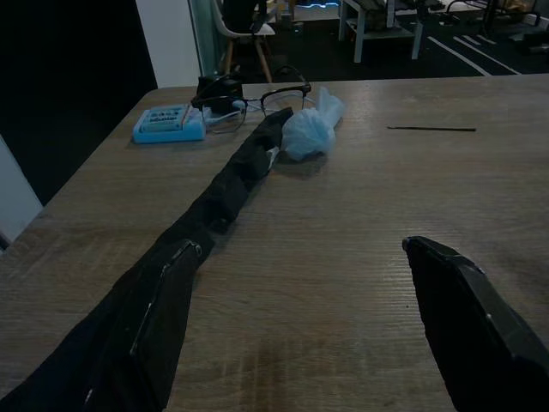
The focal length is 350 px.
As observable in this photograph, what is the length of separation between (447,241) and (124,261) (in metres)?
0.24

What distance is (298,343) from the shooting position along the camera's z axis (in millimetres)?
199

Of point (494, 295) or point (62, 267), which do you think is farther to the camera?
point (62, 267)

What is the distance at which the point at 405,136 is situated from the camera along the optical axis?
1.290 feet

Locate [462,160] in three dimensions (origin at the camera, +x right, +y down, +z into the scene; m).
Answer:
(0.180, -0.043, 0.347)

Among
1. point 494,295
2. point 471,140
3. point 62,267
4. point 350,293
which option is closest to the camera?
point 494,295

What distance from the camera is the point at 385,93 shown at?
1.629 ft

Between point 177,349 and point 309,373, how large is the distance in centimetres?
12.2

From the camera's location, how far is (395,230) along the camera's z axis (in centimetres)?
27.1

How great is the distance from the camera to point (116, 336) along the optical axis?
0.06m

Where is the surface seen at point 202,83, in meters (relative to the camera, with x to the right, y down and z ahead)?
(-0.099, -0.155, 0.455)

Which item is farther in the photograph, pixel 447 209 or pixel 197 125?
pixel 197 125

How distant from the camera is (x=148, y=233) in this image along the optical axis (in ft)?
0.93

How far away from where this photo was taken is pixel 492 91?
482 millimetres

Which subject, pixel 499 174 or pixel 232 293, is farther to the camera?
pixel 499 174

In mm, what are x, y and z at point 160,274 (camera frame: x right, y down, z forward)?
(-27, 16, 80)

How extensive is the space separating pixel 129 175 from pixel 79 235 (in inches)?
3.50

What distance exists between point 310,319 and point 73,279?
16.9 centimetres

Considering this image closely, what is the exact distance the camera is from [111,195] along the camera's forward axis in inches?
12.99

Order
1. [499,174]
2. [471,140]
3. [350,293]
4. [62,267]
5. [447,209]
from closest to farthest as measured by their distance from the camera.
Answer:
[350,293] < [62,267] < [447,209] < [499,174] < [471,140]

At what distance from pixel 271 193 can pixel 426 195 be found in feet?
0.44

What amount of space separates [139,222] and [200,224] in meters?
0.08

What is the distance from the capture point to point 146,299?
72 mm
